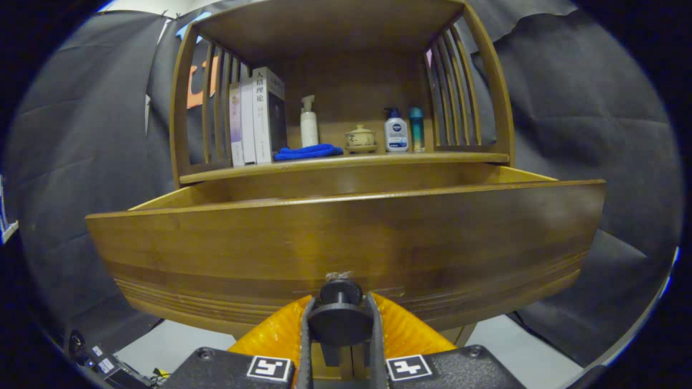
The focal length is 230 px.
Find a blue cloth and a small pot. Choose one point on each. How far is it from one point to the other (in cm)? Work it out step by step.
Blue cloth: at (320, 150), depth ~ 50.1 cm
Small pot: at (358, 138), depth ~ 55.3 cm
Offset in the image plane ~ 10.2 cm
Depth offset = 55.3 - 50.1 = 5.2 cm
Distance = sqrt(offset in the image plane**2 + depth offset**2) = sqrt(10.2**2 + 5.2**2) = 11.4 cm
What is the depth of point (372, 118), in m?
0.601
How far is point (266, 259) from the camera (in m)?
0.135
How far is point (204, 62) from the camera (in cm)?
77.1
